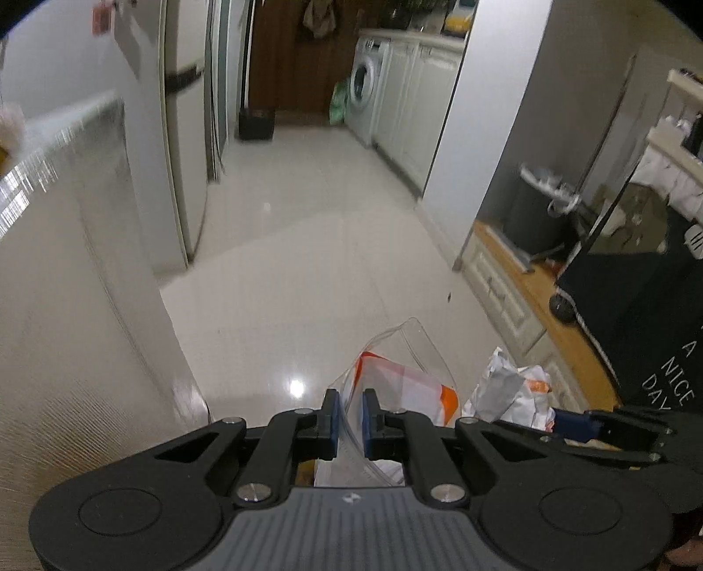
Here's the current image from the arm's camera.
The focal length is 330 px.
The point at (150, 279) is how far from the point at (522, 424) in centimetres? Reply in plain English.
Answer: The point at (150, 279) lies at a distance from the point at (522, 424) of about 46.4 cm.
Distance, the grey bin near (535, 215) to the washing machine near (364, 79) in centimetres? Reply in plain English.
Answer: Measured in 3D, the distance from the grey bin near (535, 215) to the washing machine near (364, 79) is 172.6 cm.
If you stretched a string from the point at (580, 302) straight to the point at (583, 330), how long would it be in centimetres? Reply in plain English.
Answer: The point at (580, 302) and the point at (583, 330) are 9.1 cm apart.
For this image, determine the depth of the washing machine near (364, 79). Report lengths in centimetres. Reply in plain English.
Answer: Along the camera's viewing axis, the washing machine near (364, 79) is 186.6 cm out.
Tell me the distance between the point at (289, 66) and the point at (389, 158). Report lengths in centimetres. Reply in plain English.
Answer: Going straight from the point at (289, 66) to the point at (389, 158) covers 136.0 cm.
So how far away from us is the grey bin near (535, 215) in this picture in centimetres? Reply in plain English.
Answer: The range from the camera to the grey bin near (535, 215) is 93.8 cm.
